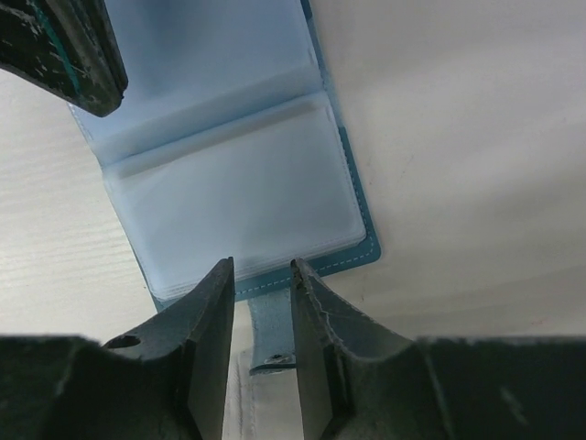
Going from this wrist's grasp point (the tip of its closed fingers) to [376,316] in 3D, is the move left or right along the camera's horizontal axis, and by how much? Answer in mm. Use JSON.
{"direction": "right", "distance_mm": 50}

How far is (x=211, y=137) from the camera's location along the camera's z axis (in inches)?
6.37

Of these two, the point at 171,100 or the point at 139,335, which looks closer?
the point at 139,335

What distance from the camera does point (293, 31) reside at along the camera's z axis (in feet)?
0.500

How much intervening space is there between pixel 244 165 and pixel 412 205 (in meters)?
0.072

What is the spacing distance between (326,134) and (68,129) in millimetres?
111

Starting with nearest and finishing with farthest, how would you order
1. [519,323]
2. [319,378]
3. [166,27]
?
[319,378], [166,27], [519,323]

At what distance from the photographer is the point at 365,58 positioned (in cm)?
15.8

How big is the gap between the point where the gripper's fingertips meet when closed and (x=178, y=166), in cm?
5.6

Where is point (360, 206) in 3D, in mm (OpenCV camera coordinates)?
(28, -6, 170)

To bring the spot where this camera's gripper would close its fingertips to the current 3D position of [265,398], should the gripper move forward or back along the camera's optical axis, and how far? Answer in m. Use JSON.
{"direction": "forward", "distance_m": 0.033}

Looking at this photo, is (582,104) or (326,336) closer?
(326,336)

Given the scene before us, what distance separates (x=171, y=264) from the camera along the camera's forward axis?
0.568 feet

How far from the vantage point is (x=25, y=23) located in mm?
90

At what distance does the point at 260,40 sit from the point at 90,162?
0.090m

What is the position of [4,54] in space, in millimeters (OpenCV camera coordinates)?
(-76, -44, 98)

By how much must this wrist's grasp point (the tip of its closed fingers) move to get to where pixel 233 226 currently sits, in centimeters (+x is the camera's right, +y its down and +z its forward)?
(-1.4, -1.4, 2.0)

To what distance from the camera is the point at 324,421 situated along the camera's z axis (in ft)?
0.222

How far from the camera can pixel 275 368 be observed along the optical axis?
0.591ft

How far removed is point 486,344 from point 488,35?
6.17 inches

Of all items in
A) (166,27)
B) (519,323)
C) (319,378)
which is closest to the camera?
(319,378)

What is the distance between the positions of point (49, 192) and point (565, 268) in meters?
0.228

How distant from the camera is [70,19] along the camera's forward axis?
0.294ft

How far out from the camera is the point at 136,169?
16.4 cm

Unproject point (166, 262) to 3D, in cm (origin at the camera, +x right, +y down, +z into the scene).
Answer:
(-5.7, 1.9, 17.3)

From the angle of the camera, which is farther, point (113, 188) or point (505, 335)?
point (505, 335)

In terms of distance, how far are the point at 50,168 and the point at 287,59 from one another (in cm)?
11.4
